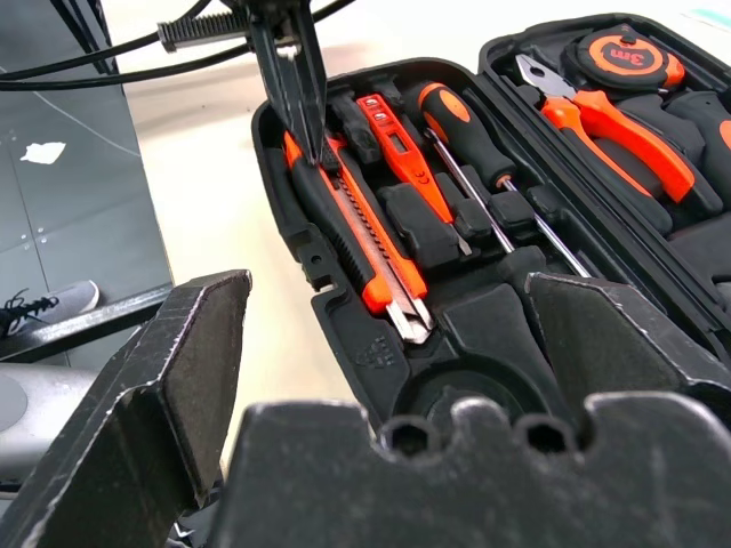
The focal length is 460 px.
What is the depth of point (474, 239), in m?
0.217
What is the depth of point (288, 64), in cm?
22.7
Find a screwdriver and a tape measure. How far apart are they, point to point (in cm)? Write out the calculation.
Screwdriver: at (404, 159), depth ≈ 24.4 cm
Tape measure: at (618, 57), depth ≈ 28.3 cm
Gap across the image ≈ 15.6 cm
Depth gap = 28.3 − 24.4 = 3.9 cm
Total distance = √(gap across the image² + depth gap²) = √(15.6² + 3.9²) = 16.1 cm
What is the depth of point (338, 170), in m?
0.239
